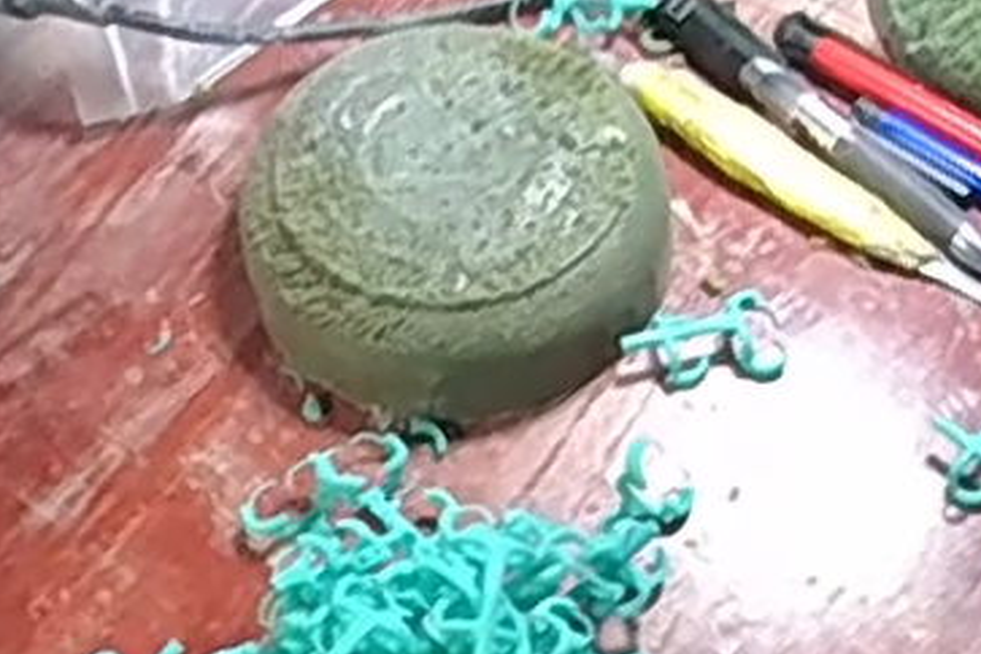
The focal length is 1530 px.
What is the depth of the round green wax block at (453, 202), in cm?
38.8
